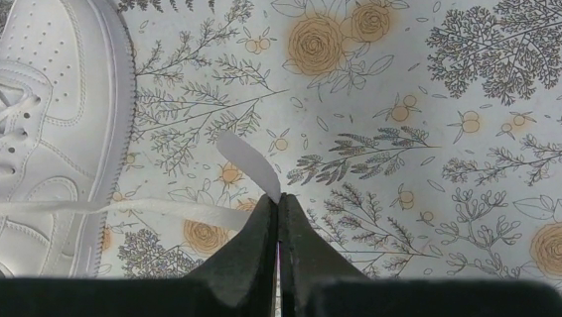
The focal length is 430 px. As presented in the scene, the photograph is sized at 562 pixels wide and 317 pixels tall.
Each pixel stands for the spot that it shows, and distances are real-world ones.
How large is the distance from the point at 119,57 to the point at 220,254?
0.282m

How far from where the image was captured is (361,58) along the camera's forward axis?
303 mm

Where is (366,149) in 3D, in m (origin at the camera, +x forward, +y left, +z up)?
(0.312, -0.062, 0.007)

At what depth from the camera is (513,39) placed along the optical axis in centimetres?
27.7

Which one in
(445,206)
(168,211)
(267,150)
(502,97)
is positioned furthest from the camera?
(168,211)

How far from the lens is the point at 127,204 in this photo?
36.3cm

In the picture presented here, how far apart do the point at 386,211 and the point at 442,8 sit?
0.480 feet

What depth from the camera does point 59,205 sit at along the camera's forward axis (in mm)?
311

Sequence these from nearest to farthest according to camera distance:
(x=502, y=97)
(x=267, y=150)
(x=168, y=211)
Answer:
1. (x=502, y=97)
2. (x=267, y=150)
3. (x=168, y=211)

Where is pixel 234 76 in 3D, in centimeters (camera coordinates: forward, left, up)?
(32.8, 3.5, 6.3)

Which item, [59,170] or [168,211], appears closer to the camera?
[59,170]

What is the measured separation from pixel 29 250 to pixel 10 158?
0.065 m

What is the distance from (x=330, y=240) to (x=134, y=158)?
0.175m

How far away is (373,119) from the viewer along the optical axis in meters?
0.307

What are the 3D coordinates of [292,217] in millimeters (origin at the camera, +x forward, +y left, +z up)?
(119, -3, -16)

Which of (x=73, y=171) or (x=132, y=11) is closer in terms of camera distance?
(x=73, y=171)

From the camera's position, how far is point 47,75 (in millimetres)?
299

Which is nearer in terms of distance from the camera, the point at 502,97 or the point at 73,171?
the point at 502,97

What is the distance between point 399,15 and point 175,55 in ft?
0.564

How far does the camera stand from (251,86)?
0.326m

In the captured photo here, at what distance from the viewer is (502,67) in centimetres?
28.1

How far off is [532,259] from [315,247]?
0.864ft

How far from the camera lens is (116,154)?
1.137 ft
